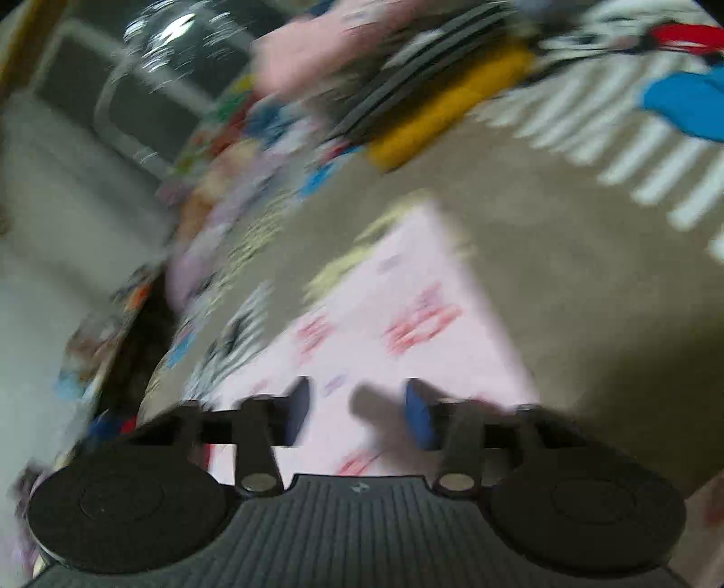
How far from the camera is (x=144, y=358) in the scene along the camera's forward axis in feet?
6.085

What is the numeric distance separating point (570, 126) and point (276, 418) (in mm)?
211

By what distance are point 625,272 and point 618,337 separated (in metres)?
0.027

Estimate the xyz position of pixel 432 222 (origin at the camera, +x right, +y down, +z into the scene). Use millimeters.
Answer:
(49, -54, 213)

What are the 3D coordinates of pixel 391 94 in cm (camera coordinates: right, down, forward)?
(2.7, -17.1, 23.5)

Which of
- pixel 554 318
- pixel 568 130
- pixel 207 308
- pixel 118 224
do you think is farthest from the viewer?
pixel 118 224

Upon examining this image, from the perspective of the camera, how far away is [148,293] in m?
1.496

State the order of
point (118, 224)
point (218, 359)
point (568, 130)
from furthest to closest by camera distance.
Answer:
point (118, 224) → point (218, 359) → point (568, 130)

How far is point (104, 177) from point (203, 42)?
82.4 centimetres

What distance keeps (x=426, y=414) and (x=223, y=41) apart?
1710mm

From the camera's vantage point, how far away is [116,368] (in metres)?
1.238

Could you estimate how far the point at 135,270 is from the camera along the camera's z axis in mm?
1744

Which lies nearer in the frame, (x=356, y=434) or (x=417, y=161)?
(x=356, y=434)

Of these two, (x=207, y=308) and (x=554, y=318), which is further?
(x=207, y=308)

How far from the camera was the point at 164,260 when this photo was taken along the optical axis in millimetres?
1721

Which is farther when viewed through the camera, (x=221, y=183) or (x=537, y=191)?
(x=221, y=183)

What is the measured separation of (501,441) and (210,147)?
5.546 feet

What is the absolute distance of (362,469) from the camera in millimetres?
146

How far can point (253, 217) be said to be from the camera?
0.962 m

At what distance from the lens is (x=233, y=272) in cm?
72.0

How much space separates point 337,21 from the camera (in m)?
0.198

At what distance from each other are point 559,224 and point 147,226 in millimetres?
1821

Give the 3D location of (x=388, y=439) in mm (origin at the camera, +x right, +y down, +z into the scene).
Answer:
(14, 61, 145)
